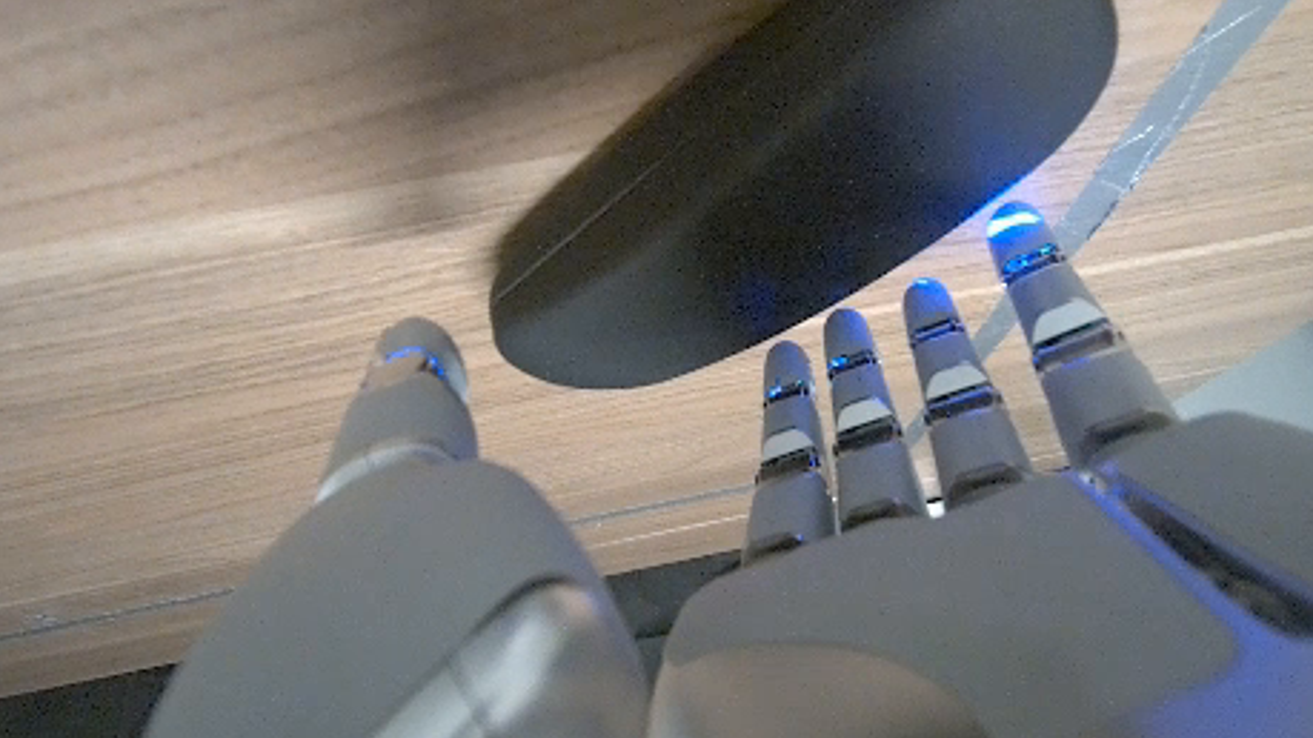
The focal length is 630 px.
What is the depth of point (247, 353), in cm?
19.6
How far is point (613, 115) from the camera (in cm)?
14.1
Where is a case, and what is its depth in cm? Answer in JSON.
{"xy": [825, 115], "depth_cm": 11.8}
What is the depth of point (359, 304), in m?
0.184
